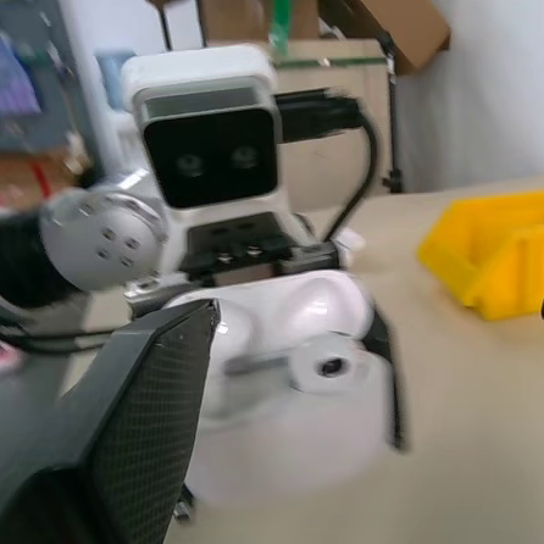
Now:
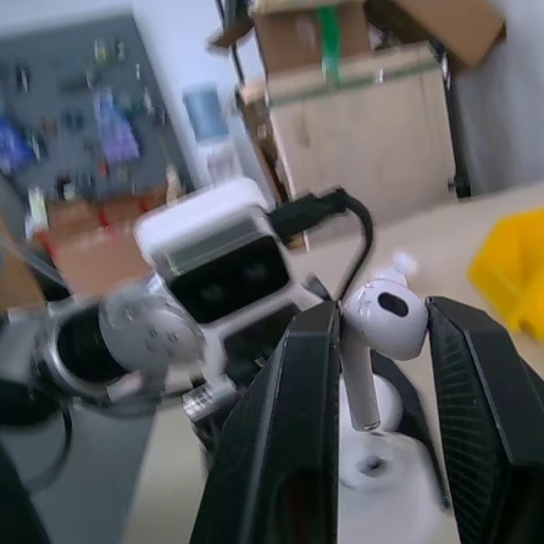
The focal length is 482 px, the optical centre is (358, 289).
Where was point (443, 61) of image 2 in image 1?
[389, 57]
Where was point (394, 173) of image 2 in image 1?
[331, 161]
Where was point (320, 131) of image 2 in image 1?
hidden
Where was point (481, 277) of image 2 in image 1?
[431, 257]
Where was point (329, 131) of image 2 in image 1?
hidden
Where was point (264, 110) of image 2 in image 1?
hidden
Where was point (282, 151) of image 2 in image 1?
hidden
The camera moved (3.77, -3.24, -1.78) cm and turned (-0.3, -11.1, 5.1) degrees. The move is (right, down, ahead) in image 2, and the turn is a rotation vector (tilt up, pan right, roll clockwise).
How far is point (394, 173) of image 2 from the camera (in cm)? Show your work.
Same point in image 1: (331, 161)
Lens distortion: small
With the camera's turn undone = (331, 161) rotated by (0.3, 11.1, -5.1) degrees = (413, 156)
Disparity in x = 413 - 394 = 19 px
Pixels from centre = 413 - 358 = 55 px
Depth = (focal length · move right - pixels from centre · move ahead) / disparity = (482 · 3.77 - 55 · (-1.78)) / 19 = (1817.14 - (-97.9)) / 19 = 1915.04 / 19 = 100.8 cm
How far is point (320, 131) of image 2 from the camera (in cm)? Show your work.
Same point in image 1: hidden, so can't triangulate
Depth ≈ 99.1 cm
